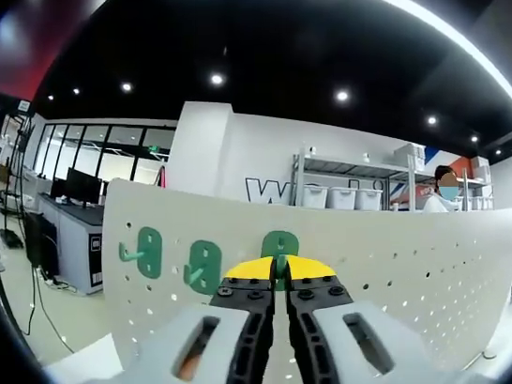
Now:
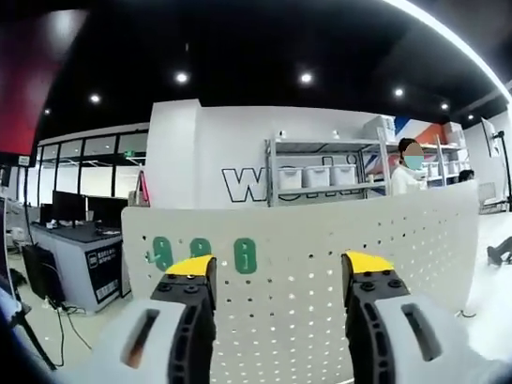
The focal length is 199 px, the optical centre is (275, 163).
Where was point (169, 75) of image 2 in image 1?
[204, 75]
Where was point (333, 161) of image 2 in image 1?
[359, 184]
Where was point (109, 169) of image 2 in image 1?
[130, 159]
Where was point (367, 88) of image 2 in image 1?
[400, 113]
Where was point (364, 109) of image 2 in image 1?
[395, 135]
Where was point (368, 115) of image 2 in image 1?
[399, 142]
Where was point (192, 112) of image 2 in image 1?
[223, 116]
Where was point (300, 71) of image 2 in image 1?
[336, 89]
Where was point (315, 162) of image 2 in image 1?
[341, 184]
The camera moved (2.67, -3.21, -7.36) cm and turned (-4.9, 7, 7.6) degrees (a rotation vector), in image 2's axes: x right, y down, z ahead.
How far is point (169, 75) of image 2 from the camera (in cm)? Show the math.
Same point in image 1: (204, 75)
Lens distortion: too large to triangulate
Estimated depth ≈ 243.6 cm
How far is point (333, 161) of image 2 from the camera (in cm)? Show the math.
Same point in image 1: (359, 184)
Lens distortion: too large to triangulate
Estimated depth ≈ 288.6 cm
